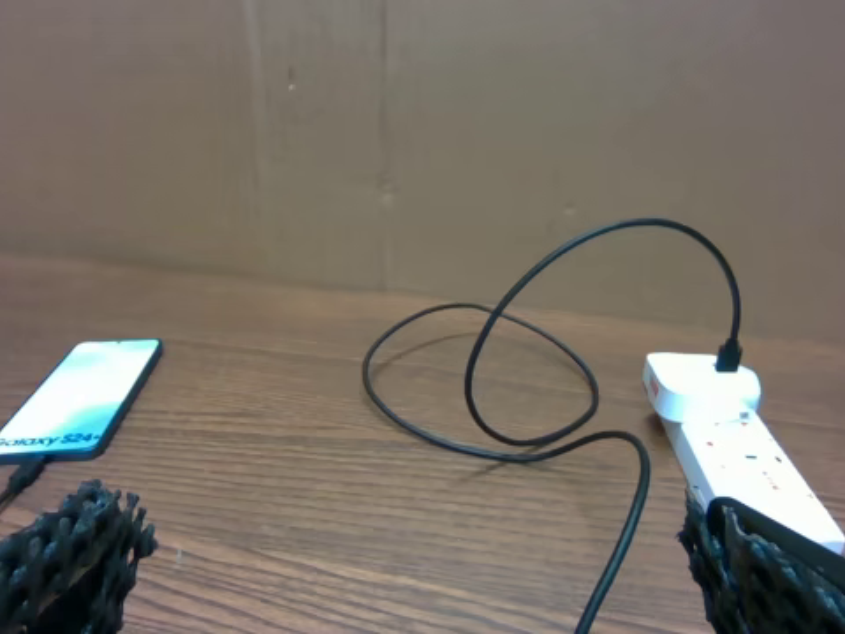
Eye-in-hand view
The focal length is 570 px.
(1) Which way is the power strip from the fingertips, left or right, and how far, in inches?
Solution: right: 7.6
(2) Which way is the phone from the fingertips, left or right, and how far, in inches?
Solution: left: 10.1
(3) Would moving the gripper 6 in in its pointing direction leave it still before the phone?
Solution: yep
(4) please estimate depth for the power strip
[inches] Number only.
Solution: 14.0
